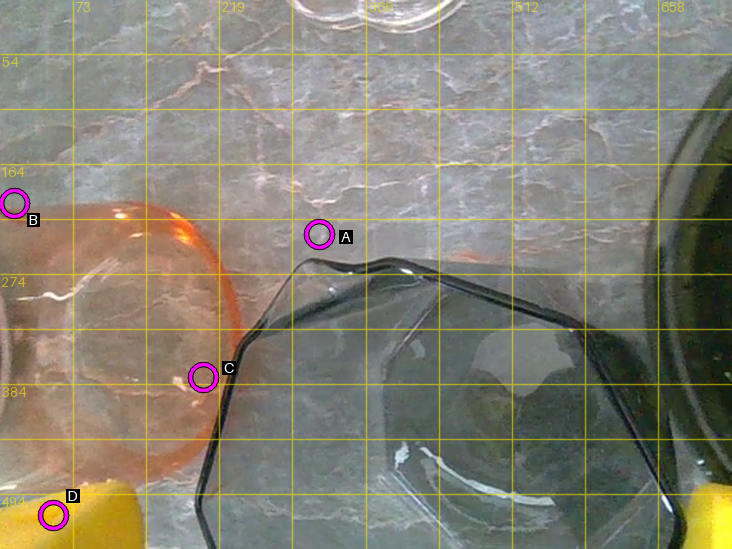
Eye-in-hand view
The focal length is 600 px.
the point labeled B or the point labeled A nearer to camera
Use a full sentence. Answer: Comparing the point labeled B and the point labeled A, the smaller distance from the camera belongs to the point labeled A.
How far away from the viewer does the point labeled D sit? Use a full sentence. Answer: From the look of it, the point labeled D is 81 millimeters from the camera.
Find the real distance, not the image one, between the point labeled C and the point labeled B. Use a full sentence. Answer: The Euclidean distance from the point labeled C to the point labeled B measures 127 millimeters.
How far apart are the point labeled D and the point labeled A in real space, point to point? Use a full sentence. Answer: The point labeled D and the point labeled A are 143 millimeters apart.
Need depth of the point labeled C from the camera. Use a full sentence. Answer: From the viewpoint of this photo, the point labeled C is 231 millimeters away.
